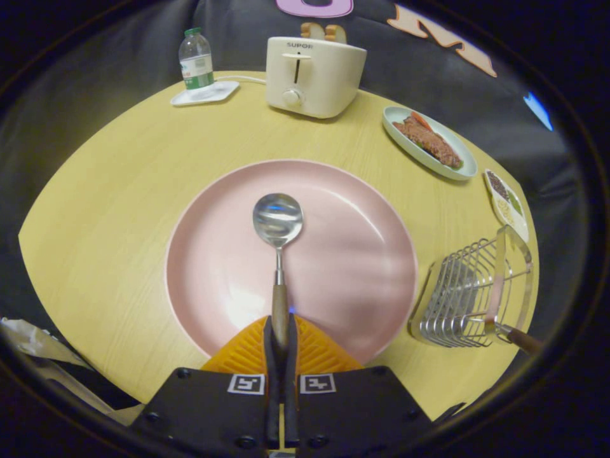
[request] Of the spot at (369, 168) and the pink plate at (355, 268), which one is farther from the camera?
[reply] The spot at (369, 168) is deeper.
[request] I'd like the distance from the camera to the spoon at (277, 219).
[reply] About 7.0 inches.
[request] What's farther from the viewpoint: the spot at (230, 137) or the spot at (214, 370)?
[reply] The spot at (230, 137) lies farther out.
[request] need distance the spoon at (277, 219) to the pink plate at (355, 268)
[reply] It's about 3.3 inches.
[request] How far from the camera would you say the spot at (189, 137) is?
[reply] Looks like 9.9 inches.
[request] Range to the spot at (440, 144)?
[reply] That's 9.6 inches.
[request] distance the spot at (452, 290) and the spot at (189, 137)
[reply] About 15.3 inches, straight-line.
